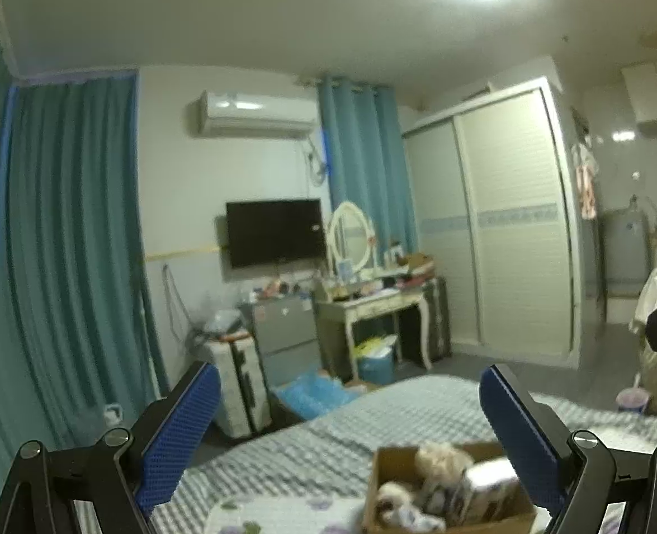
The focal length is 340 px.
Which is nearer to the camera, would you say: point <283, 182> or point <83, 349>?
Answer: Closer: point <83, 349>
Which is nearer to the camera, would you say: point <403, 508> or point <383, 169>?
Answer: Closer: point <403, 508>
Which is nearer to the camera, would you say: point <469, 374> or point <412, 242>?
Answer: Closer: point <469, 374>
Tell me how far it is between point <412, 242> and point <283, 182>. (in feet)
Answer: Just about 4.2 feet.
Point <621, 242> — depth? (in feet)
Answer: It's roughly 7.6 feet from the lens.
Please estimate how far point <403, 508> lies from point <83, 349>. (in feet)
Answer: approx 6.6 feet
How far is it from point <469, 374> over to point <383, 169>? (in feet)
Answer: Roughly 5.9 feet in a straight line.
